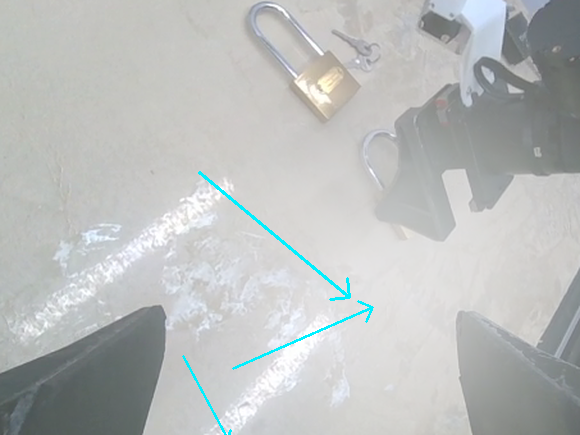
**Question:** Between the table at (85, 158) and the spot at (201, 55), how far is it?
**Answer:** 12.9 centimeters.

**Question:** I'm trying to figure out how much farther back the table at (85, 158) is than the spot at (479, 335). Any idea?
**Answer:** 23.5 centimeters.

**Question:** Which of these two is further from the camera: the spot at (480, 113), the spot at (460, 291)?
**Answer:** The spot at (460, 291).

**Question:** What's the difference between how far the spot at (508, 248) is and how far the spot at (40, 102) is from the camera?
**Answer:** 16.1 centimeters.

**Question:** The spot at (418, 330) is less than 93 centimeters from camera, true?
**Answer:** Yep.

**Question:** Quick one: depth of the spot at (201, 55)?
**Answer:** 41.5 centimeters.

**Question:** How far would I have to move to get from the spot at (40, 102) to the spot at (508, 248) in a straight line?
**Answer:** 44.5 centimeters.

